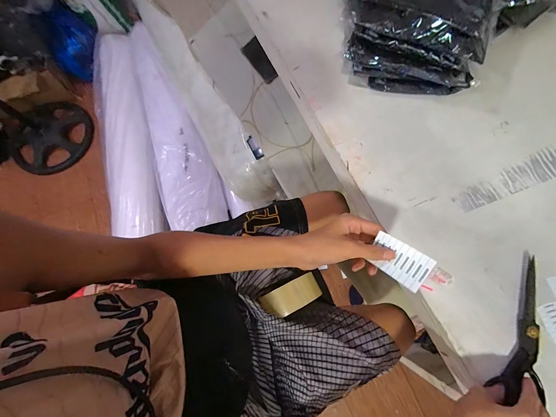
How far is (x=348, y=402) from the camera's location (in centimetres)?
113.4

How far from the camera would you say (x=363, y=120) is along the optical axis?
49.8 cm

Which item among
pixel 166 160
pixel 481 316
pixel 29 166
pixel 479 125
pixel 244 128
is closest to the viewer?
pixel 481 316

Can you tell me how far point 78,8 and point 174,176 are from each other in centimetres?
105.5

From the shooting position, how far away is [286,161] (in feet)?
2.641

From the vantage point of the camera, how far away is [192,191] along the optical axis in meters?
1.176

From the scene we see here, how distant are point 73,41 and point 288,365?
2.031 meters

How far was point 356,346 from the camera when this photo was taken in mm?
447

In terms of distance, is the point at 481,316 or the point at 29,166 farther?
the point at 29,166

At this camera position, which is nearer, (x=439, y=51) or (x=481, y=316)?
(x=481, y=316)

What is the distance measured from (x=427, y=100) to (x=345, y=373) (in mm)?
538

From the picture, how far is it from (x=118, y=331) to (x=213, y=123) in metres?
0.973

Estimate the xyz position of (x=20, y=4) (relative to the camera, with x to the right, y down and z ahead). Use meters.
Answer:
(-1.353, -1.073, 1.308)

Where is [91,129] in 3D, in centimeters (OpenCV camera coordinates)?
(-115.8, -48.9, 155.0)

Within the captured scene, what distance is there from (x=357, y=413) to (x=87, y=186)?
186.0 centimetres

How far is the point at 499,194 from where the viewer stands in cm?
44.8

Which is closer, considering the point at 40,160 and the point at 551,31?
the point at 551,31

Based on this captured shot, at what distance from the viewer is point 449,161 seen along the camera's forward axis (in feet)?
1.537

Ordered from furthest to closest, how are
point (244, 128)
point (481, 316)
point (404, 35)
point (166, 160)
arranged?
point (166, 160)
point (244, 128)
point (404, 35)
point (481, 316)

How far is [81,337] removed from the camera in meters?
0.214

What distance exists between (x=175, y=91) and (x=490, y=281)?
1.404m

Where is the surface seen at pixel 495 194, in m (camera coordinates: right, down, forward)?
(0.392, -0.026, 0.449)

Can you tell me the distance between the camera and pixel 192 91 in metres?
1.121
